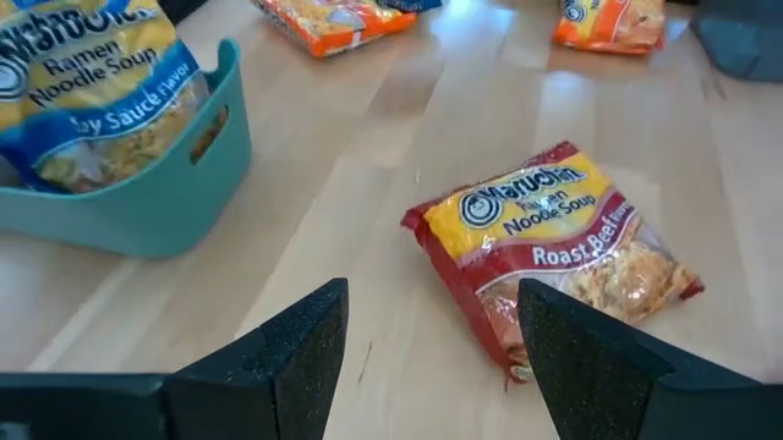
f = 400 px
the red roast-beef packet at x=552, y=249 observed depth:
0.210m
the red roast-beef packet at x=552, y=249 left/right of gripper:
Right
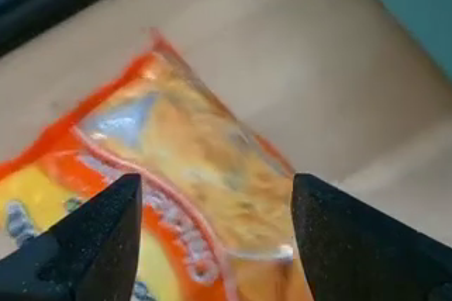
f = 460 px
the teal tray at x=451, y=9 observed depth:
0.180m
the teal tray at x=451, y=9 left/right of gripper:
Right
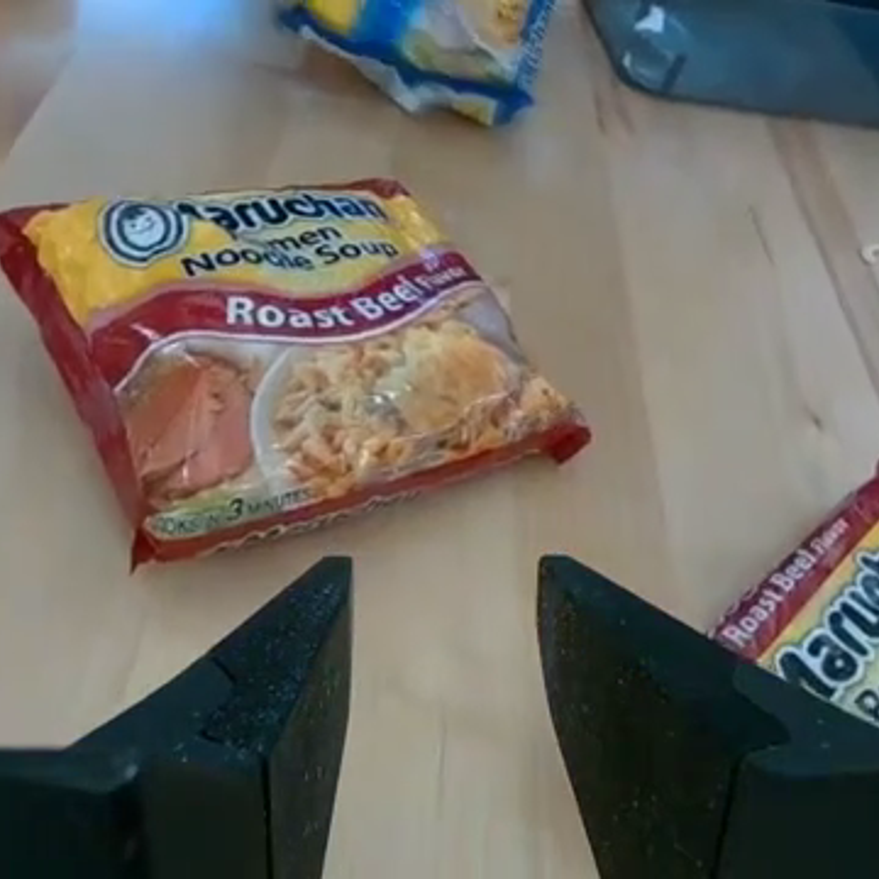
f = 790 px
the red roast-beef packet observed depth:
0.197m
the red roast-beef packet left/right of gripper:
Left
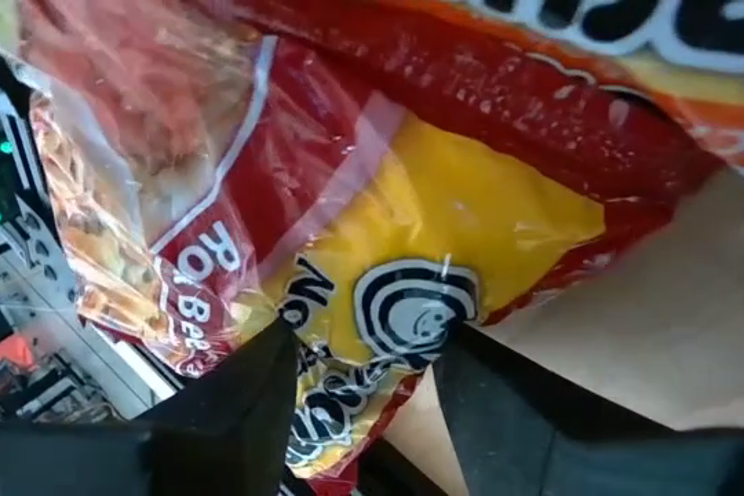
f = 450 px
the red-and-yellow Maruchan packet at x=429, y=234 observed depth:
0.081m
